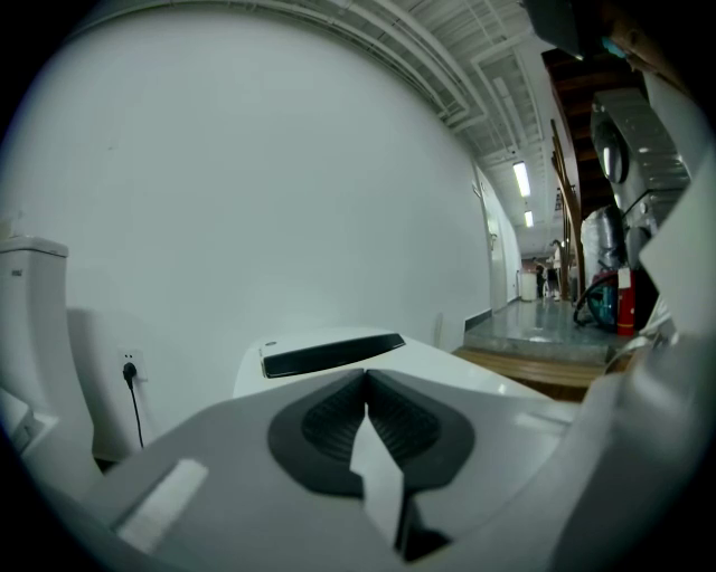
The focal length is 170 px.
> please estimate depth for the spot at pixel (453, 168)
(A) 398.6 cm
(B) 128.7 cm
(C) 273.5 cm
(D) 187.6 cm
B
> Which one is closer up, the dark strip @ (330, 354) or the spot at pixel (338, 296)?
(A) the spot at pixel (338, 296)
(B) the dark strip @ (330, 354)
B
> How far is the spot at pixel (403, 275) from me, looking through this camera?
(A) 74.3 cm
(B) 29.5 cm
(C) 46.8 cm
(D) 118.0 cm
A
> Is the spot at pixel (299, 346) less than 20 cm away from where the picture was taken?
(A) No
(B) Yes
A
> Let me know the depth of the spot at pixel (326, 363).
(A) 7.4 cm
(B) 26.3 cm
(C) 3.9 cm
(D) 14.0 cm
B
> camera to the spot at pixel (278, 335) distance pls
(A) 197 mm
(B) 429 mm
B
